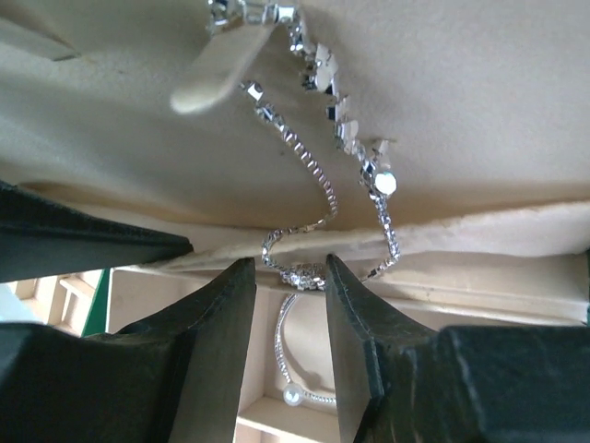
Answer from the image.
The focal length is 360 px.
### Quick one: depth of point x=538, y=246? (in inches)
Roughly 4.4 in from the viewpoint.

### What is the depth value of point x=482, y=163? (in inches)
Roughly 3.0 in from the viewpoint.

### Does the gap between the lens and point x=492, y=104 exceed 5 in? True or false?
False.

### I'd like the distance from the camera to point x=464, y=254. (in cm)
13.8 cm, roughly.

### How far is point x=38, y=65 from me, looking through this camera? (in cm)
Depth: 6.8 cm.

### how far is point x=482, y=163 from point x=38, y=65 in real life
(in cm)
roughly 9.1 cm

